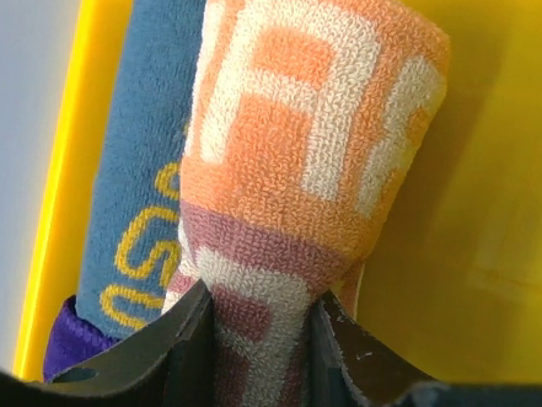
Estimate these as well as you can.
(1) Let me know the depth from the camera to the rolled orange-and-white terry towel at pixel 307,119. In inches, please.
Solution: 4.5
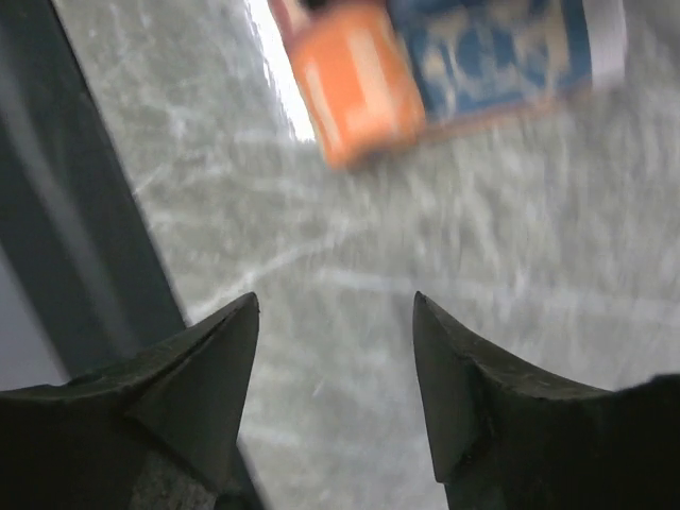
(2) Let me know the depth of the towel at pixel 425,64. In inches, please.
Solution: 8.8
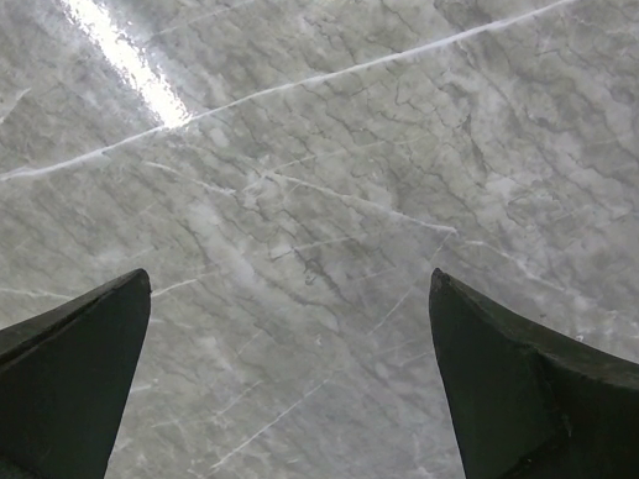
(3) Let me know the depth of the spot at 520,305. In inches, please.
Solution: 9.4
